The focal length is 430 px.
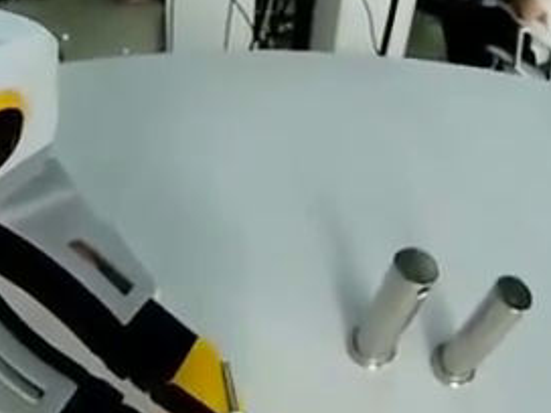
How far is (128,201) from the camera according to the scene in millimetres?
263

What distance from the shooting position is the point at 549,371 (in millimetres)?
201

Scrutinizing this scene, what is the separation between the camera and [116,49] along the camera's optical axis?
2371 millimetres

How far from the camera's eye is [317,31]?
2118mm

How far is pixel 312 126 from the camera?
0.35 metres

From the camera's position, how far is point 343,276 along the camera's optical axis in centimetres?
23.8

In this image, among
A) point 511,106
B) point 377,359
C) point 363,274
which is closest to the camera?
point 377,359

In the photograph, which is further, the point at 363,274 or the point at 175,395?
the point at 363,274

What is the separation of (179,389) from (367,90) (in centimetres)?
37.0

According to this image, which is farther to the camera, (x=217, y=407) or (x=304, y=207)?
(x=304, y=207)

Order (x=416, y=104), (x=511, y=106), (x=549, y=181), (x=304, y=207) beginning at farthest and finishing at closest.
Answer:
1. (x=511, y=106)
2. (x=416, y=104)
3. (x=549, y=181)
4. (x=304, y=207)

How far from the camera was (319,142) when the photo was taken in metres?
0.34

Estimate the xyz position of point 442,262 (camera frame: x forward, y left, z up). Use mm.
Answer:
(256, -106, -33)

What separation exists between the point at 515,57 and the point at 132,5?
111.72 inches

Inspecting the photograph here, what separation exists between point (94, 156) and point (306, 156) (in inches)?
6.19

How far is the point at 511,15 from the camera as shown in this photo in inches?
76.64

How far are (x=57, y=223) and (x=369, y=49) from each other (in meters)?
2.08

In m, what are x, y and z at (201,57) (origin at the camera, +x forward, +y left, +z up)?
(0.441, 0.076, 0.162)

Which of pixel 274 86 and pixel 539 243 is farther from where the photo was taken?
pixel 274 86

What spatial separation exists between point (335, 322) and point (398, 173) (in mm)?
150

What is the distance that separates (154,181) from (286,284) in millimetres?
116

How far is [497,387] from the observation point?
0.19 m

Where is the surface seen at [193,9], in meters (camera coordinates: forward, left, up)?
(1.640, 0.317, 0.827)
